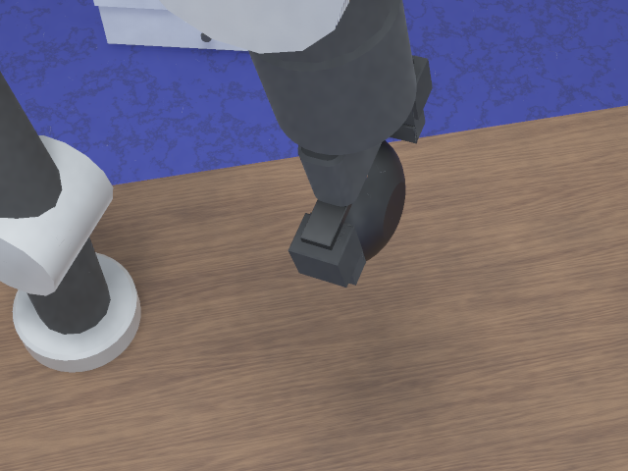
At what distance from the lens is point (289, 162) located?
41.34 inches

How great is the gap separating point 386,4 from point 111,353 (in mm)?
591

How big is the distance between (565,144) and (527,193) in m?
0.08

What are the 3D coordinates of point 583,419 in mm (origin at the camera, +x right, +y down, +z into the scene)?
(252, 172, 895)

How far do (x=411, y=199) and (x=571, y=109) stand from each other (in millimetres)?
1349

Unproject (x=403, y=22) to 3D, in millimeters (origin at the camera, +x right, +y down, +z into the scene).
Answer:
(40, -95, 427)

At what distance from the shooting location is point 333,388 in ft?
2.99

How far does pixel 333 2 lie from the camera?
33.4 centimetres

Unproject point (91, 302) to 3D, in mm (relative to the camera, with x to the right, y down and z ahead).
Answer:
(-203, 61, 874)

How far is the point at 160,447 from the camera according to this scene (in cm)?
87.8

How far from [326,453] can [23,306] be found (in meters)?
0.32

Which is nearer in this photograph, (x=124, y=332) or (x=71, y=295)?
(x=71, y=295)

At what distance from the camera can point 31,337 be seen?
2.946 ft

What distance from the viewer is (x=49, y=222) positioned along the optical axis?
0.75 metres

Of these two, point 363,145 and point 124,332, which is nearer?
point 363,145

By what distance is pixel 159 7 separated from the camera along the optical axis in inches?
86.18

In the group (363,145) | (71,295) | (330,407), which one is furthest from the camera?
(330,407)

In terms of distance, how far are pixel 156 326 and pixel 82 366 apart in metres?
0.08

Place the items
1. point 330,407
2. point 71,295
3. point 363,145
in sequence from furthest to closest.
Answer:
point 330,407, point 71,295, point 363,145

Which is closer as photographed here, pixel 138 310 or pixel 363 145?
pixel 363 145

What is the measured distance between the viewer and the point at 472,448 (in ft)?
2.88

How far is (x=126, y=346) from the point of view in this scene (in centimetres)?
92.5

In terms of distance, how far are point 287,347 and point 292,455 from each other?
0.11 metres
